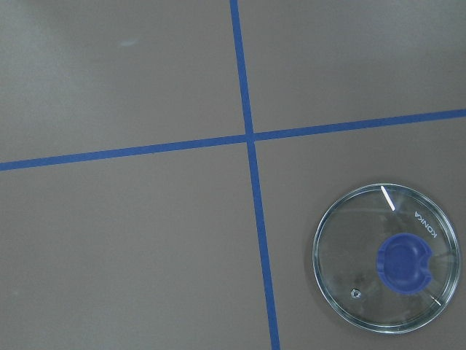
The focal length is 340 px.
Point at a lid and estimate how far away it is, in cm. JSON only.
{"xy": [387, 249], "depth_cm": 36.5}
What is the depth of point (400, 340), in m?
0.405
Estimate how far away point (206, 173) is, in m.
0.428
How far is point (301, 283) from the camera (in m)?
0.414
